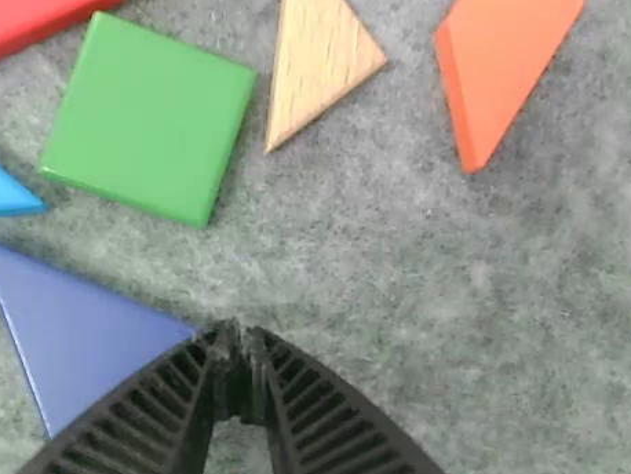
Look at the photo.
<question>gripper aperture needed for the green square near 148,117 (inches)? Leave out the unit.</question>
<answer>1.4</answer>
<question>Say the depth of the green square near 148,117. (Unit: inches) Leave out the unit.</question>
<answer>5.0</answer>
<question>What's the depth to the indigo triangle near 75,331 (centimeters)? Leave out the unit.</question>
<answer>12.2</answer>
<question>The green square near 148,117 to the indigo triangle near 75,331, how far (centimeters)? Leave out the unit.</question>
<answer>4.5</answer>
